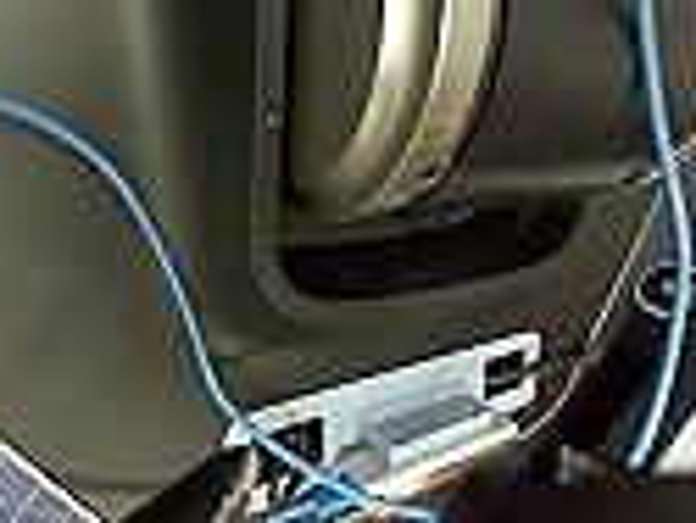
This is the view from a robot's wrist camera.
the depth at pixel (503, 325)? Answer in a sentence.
From the look of it, pixel (503, 325) is 320 millimeters from the camera.
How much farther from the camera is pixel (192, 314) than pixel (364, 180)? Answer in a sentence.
The extra depth of pixel (192, 314) over pixel (364, 180) is 34 millimeters.
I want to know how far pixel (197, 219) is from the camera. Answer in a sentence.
The estimated depth of pixel (197, 219) from the camera is 190 millimeters.
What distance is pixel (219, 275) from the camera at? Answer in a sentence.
From the lens, pixel (219, 275) is about 199 millimeters away.
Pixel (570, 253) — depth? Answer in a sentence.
The estimated depth of pixel (570, 253) from the camera is 296 millimeters.
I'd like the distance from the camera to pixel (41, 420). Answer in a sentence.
In camera coordinates, pixel (41, 420) has a depth of 177 millimeters.
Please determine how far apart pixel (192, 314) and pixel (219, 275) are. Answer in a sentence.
The estimated distance from pixel (219, 275) to pixel (192, 314) is 19 millimeters.
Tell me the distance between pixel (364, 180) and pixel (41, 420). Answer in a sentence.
Pixel (364, 180) and pixel (41, 420) are 148 millimeters apart.
